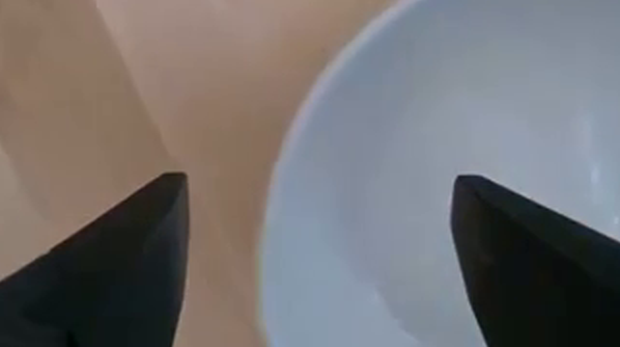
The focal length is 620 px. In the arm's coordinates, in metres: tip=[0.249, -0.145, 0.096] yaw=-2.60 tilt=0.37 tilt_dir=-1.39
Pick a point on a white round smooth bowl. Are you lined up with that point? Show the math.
White round smooth bowl: at (561, 186)
Where the gripper would land: (238, 155)
Offset right in the picture: about 0.123 m
Offset up in the picture: about -0.012 m
Picture right, in the arm's axes = (cos(yaw), sin(yaw)) = (cos(-2.60), sin(-2.60)) = (-0.857, -0.516)
Picture up, in the arm's axes = (-sin(yaw), cos(yaw)) = (0.516, -0.857)
Move = offset right * picture right + offset up * picture up = 0.123 * (-0.857, -0.516) + (-0.012) * (0.516, -0.857) = (-0.112, -0.053) m
New position = tip + move = (0.249, -0.145) + (-0.112, -0.053) = (0.137, -0.198) m
Distance to move = sqrt((-0.112)^2 + (-0.053)^2) = 0.124 m
Lined up (within 0.02 m)? 0.124 >= 0.02, so no
